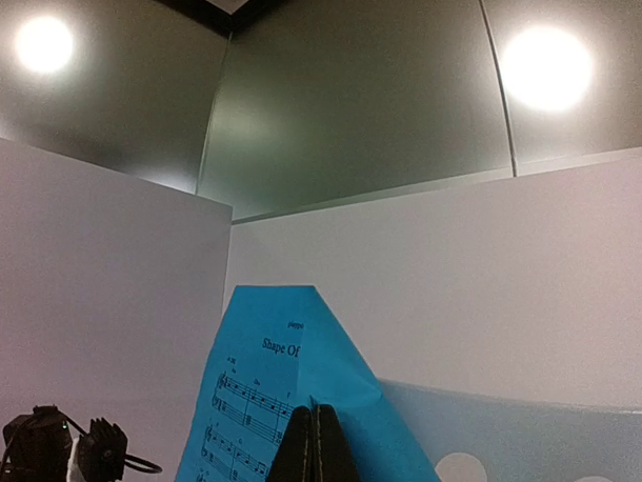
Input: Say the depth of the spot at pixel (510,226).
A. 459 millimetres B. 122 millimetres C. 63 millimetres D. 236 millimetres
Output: A
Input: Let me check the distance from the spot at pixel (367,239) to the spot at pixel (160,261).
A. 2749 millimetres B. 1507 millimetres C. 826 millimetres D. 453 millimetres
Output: D
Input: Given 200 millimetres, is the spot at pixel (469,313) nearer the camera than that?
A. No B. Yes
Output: A
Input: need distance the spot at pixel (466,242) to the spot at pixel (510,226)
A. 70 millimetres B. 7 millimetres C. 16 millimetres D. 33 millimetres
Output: A
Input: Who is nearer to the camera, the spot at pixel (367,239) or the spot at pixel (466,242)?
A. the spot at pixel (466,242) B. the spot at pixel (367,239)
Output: A
